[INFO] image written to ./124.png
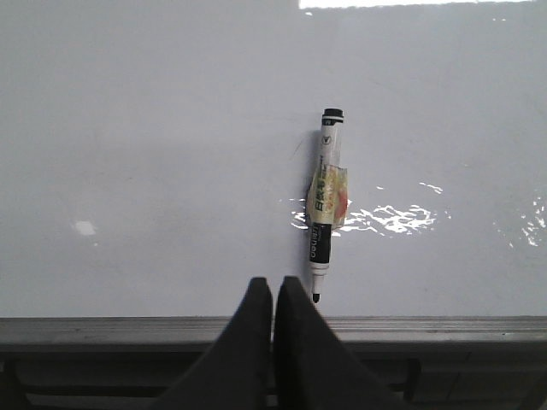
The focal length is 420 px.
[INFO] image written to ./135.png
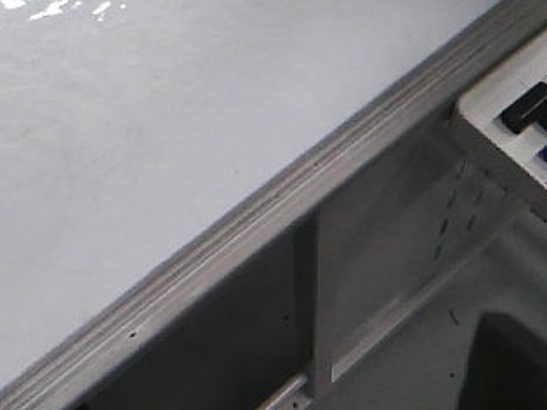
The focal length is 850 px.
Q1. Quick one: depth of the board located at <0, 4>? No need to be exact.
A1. approximately 24 cm

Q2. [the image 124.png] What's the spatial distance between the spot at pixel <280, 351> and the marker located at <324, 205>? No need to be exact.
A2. approximately 20 cm

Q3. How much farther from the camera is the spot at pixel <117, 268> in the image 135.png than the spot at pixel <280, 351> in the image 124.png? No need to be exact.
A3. 19 cm

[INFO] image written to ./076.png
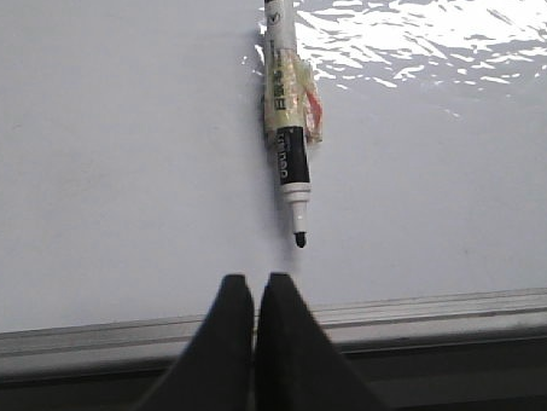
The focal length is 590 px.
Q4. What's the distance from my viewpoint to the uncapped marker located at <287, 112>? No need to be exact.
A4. approximately 28 cm

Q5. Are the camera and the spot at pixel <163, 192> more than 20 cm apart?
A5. yes

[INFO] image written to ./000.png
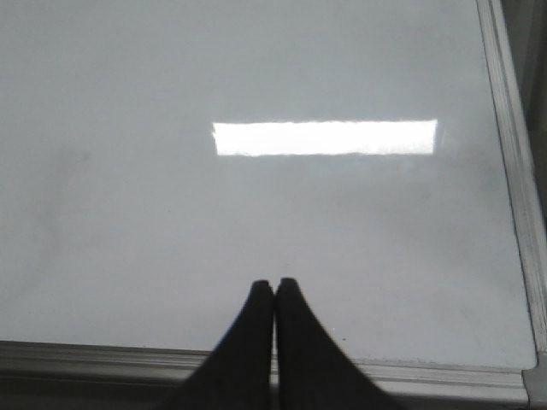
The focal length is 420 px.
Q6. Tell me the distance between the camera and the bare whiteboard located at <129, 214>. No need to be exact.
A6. approximately 30 cm

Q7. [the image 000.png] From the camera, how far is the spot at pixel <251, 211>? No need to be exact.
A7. approximately 29 cm

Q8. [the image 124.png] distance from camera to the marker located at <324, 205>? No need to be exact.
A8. approximately 29 cm

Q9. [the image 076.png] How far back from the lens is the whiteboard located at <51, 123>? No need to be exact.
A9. approximately 30 cm

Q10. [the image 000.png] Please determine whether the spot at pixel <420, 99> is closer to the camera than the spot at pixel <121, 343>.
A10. no

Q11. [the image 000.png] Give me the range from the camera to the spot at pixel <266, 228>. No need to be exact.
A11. approximately 29 cm

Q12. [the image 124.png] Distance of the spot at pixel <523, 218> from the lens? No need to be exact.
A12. approximately 32 cm

